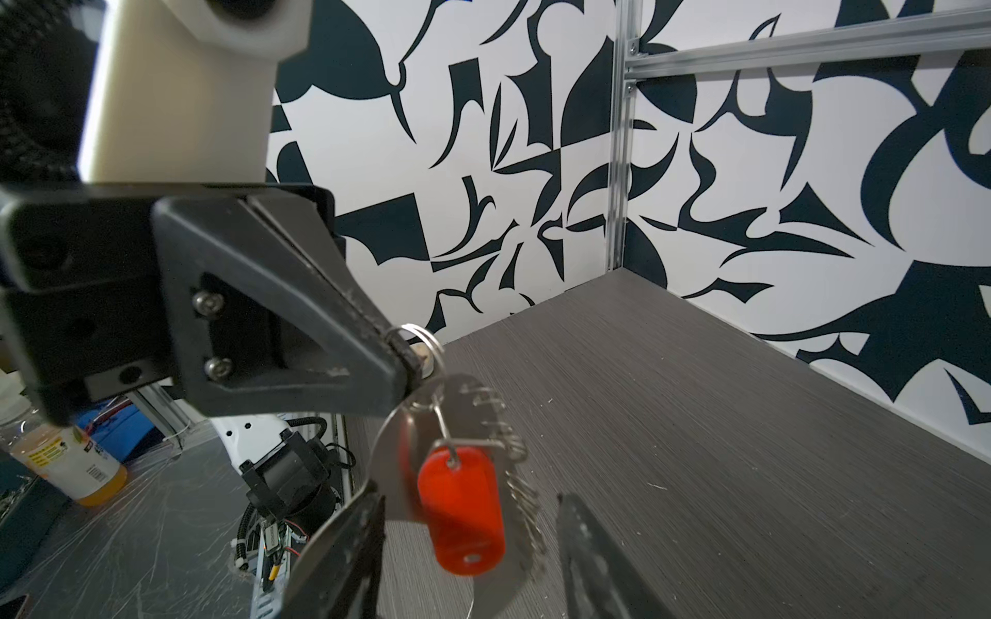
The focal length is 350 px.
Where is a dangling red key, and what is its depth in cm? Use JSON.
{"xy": [459, 486], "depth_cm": 9.1}
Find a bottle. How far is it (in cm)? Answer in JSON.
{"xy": [63, 456], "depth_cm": 52.4}
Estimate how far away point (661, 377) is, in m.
0.579
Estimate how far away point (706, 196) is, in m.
0.647
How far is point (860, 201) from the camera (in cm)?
45.8
